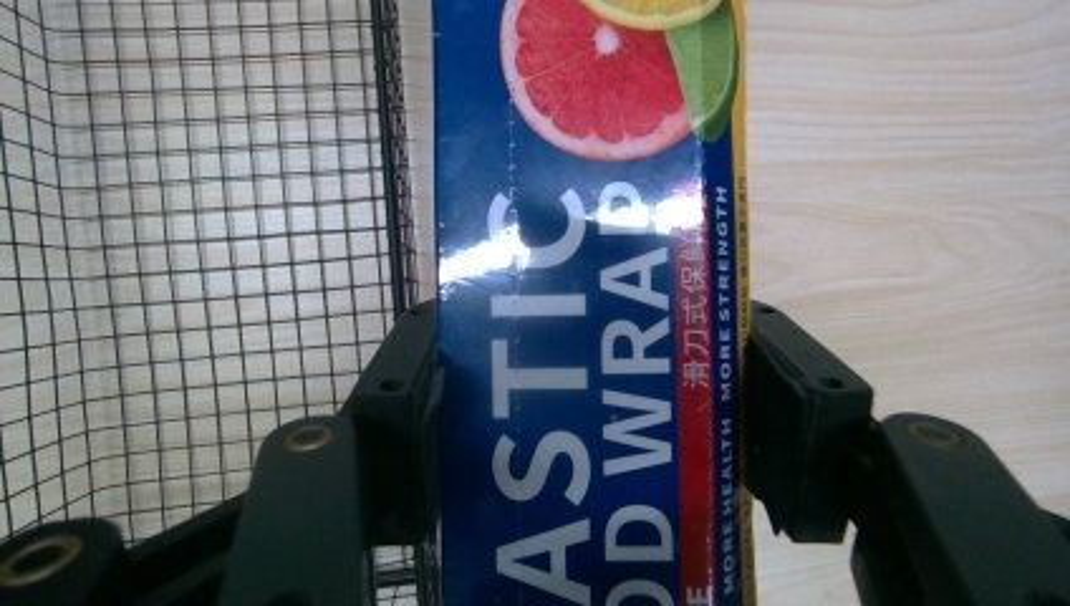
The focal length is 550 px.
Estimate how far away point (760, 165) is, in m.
0.27
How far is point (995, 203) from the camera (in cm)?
28.3
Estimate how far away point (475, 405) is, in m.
0.07
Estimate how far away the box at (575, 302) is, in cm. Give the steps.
Real span ~ 4.2 cm
Opposite edges: (439, 304), (745, 300)
Span in the image = sqrt((745 - 439)**2 + (304 - 300)**2) = 306 px
Distance = focal length * real span / span in the image = 550 * 4.2 / 306 = 7.5 cm
